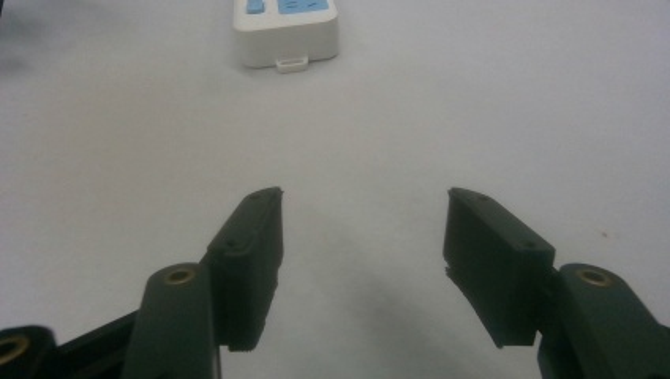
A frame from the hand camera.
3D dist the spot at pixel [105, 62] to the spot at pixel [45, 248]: 164 mm
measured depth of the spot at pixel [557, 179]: 173 mm
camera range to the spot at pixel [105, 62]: 257 mm
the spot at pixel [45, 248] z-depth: 157 mm
